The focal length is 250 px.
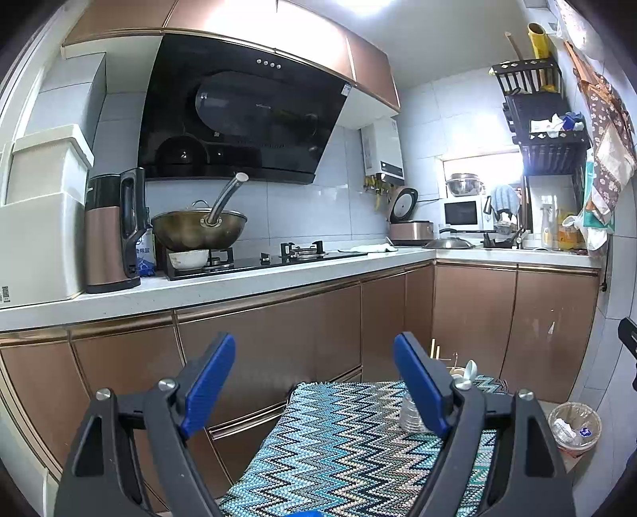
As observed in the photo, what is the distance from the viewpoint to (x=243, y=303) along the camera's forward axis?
54.1 cm

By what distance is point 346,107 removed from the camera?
1.194 m

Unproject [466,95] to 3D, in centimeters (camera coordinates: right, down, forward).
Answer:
(114.6, -130.4, 123.0)

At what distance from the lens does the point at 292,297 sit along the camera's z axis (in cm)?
62.8

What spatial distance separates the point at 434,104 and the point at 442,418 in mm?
2143

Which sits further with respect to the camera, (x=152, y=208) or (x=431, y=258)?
(x=431, y=258)

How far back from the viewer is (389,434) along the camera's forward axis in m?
0.422

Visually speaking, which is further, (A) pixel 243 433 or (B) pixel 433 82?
(B) pixel 433 82

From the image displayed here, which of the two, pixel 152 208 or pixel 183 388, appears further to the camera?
pixel 152 208

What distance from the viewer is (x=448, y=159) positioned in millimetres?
1521

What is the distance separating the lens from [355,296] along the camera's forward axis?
0.782m

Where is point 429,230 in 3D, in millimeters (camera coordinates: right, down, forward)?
(774, -254, 1519)

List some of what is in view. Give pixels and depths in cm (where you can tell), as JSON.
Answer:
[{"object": "white counter", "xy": [238, 286], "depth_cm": 52.8}, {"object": "wok", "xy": [198, 233], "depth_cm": 63.0}, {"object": "small waste bin", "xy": [573, 426]}, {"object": "kettle", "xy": [113, 235], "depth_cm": 38.8}]

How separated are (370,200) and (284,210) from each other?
717 millimetres

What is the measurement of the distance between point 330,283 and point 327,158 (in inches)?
40.07

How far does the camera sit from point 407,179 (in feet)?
5.810

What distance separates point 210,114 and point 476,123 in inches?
67.98

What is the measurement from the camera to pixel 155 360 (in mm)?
406
